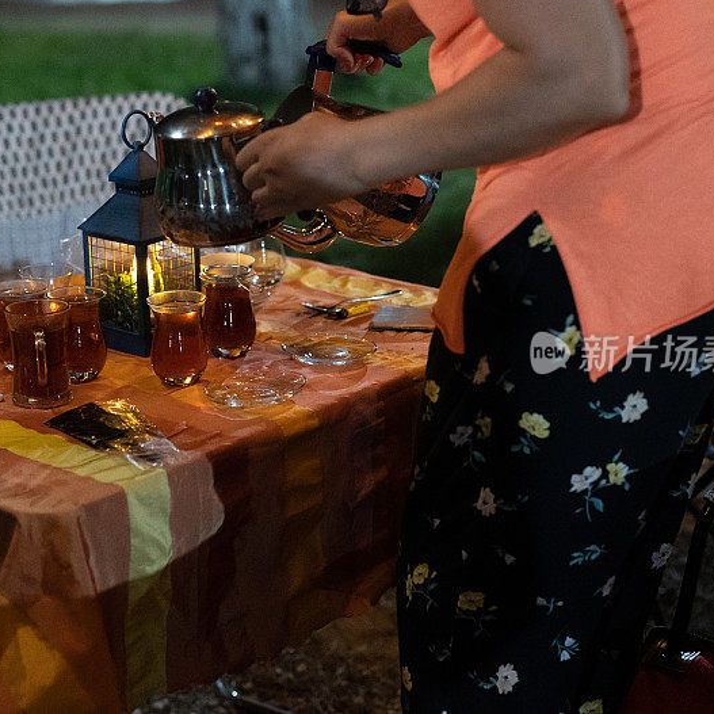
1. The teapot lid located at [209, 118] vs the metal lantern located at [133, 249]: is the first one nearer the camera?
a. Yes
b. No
a
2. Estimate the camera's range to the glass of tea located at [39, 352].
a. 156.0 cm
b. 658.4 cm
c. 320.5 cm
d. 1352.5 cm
a
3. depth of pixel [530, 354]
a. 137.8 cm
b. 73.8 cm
a
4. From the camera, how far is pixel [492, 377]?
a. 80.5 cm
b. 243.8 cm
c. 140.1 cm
c
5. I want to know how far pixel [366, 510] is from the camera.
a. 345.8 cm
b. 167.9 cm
b
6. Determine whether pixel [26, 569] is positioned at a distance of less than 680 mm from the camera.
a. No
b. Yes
a
